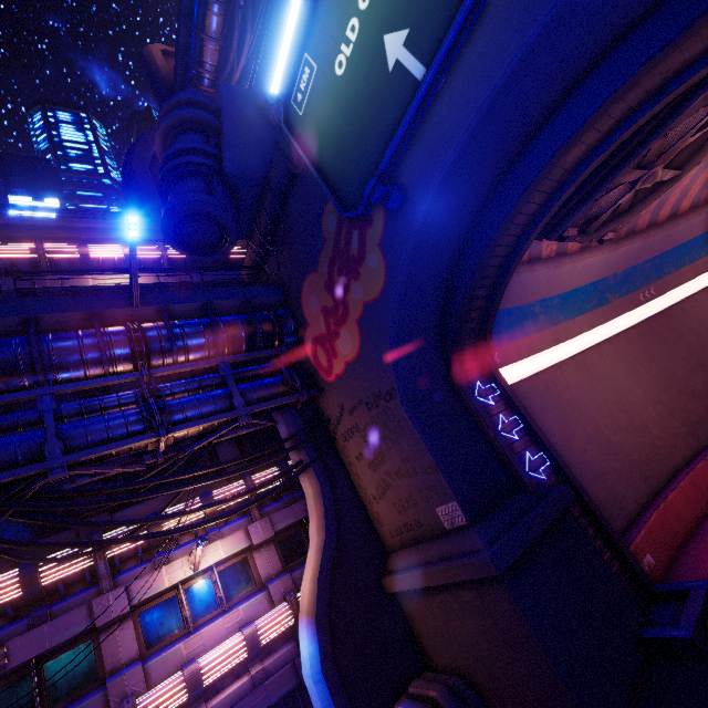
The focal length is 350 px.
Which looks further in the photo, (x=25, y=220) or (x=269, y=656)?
(x=25, y=220)

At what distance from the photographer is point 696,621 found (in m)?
8.67

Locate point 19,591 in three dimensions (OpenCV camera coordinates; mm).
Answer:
(-9630, 6829, 10188)

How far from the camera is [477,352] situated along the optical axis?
1370 cm

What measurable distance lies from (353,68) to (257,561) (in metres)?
16.7

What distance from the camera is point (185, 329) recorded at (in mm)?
12516

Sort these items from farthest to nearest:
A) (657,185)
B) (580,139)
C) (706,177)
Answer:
(706,177)
(657,185)
(580,139)

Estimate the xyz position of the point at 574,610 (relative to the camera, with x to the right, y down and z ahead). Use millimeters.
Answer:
(5528, 6415, 8867)

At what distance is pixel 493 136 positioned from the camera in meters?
8.38

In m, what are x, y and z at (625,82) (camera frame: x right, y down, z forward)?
(5.79, -5.79, 7.54)

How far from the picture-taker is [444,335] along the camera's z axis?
12352 mm

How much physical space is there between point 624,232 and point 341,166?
52.2ft

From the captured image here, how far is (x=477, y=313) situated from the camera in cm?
1299

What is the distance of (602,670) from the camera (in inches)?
325

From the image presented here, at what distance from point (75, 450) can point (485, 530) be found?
11367 mm

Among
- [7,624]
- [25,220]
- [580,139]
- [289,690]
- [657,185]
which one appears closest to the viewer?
[580,139]

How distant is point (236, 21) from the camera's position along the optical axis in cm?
2759

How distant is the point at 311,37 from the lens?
10320 millimetres

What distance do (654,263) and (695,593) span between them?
17704 mm

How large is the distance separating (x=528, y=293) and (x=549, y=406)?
4.87m

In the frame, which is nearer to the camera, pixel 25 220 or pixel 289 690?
pixel 289 690

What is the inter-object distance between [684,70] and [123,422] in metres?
17.2

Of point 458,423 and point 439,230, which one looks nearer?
point 439,230
